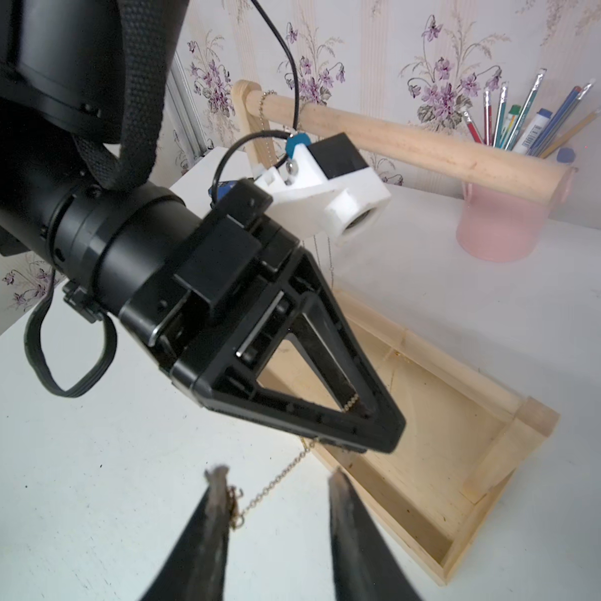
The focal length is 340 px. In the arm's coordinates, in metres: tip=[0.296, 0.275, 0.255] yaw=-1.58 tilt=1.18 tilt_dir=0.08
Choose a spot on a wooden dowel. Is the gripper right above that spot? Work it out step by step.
Wooden dowel: at (531, 178)
Where the gripper would land: (336, 568)
Offset right in the image ≈ 0.119 m
Offset up in the image ≈ 0.118 m
Image right, in the arm's axes = (cos(yaw), sin(yaw)) = (cos(-1.58), sin(-1.58)) = (-0.009, -1.000)
Image up, in the arm's axes = (-sin(yaw), cos(yaw)) = (1.000, -0.009)
Move = offset right × image right + offset up × image up = 0.119 × (-0.009, -1.000) + 0.118 × (1.000, -0.009) = (0.117, -0.120) m
New position = tip + move = (0.296, 0.275) + (0.117, -0.120) = (0.413, 0.155) m
Distance to move = √(0.117² + (-0.120)²) = 0.168 m
Lined up (within 0.02 m)? 0.168 ≥ 0.02, so no
